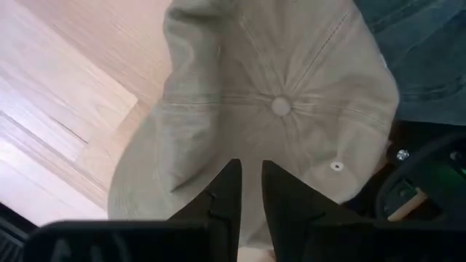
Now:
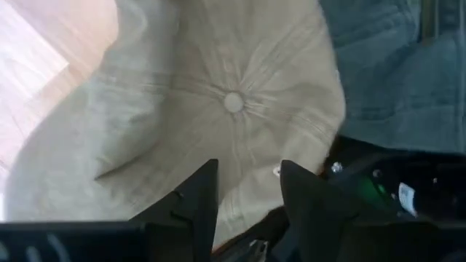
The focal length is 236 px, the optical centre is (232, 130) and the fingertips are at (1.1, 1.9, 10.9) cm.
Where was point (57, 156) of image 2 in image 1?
[141, 175]
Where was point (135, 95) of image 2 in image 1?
[193, 116]
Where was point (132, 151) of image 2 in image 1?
[197, 164]
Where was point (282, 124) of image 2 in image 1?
[333, 118]
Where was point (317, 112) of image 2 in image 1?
[367, 101]
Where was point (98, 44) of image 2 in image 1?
[158, 79]
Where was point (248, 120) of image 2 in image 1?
[298, 120]
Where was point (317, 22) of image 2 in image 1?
[350, 15]
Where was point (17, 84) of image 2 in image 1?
[104, 123]
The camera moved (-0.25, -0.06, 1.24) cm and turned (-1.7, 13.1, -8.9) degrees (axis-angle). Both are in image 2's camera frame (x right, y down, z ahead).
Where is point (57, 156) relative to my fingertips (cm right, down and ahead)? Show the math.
Same point in image 1: (141, 175)
Lens distortion: small
Without the rotation = (141, 175) rotated by (1.7, -13.1, 8.9) degrees = (66, 152)
Shift in x = 66 - 57 = 9 px, too small to triangulate
Depth ≈ 15.3 cm
Right of the camera ≈ -11.5 cm
Down from the camera ≈ 1.7 cm
Offset = (right, down, depth) - fingertips = (-11.5, 1.7, 15.3) - (1.1, 1.9, 10.9) = (-12.6, -0.2, 4.4) cm
Between the fingers? no
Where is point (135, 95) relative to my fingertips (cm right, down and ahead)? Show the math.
Same point in image 1: (193, 116)
Lens distortion: small
Without the rotation = (193, 116) rotated by (1.7, -13.1, 8.9) degrees = (138, 97)
Shift in x = 138 - 135 = 3 px, too small to triangulate
Depth ≈ 13.0 cm
Right of the camera = (x - centre x) × depth / focal length = (135 - 232) × 13.0 / 236 = -5.3 cm
Down from the camera = (y - centre y) × depth / focal length = (95 - 130) × 13.0 / 236 = -1.9 cm
Offset = (right, down, depth) - fingertips = (-5.3, -1.9, 13.0) - (1.1, 1.9, 10.9) = (-6.4, -3.8, 2.1) cm
Between the fingers? no
